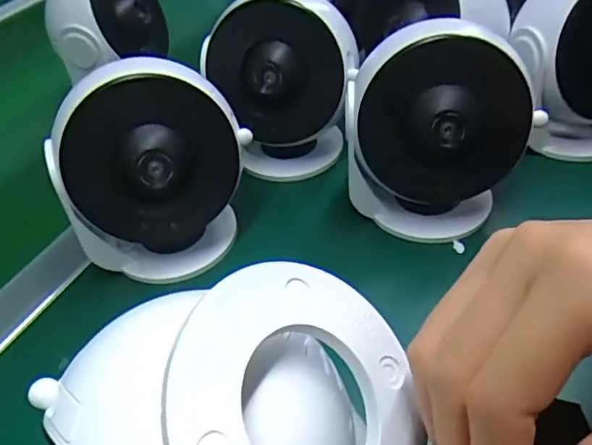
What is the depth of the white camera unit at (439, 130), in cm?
33.4
